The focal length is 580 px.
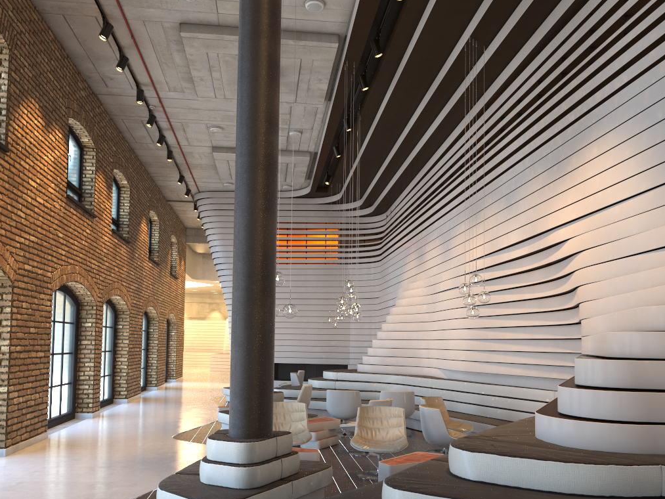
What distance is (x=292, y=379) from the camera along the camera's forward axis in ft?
47.6

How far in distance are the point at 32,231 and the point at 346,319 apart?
10.5m

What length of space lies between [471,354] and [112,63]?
771 centimetres

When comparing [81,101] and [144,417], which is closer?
[81,101]

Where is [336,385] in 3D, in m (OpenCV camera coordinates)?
(0.08, 2.85, 11.96)

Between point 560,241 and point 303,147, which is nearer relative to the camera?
point 560,241

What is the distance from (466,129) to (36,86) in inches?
265

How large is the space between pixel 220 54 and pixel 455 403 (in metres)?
6.87

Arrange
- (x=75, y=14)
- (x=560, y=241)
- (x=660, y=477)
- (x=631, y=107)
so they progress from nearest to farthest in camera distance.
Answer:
1. (x=660, y=477)
2. (x=631, y=107)
3. (x=560, y=241)
4. (x=75, y=14)

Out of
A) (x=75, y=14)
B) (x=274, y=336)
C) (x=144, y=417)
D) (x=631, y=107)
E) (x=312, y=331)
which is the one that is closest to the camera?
(x=274, y=336)

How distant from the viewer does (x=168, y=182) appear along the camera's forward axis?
17191 mm

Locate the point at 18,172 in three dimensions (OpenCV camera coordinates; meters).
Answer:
(-4.13, -1.00, 7.72)

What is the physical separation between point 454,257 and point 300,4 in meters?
4.73

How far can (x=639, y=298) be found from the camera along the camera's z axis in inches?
184

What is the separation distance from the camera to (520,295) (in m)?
8.09

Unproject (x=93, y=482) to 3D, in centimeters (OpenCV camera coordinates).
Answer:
(-252, 245, 585)

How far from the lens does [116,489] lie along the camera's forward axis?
18.4 ft

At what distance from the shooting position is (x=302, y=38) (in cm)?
901

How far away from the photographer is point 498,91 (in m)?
8.79

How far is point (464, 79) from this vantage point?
924 centimetres

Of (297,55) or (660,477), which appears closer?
(660,477)

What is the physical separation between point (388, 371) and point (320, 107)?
543 cm

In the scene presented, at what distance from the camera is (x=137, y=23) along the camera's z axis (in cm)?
885
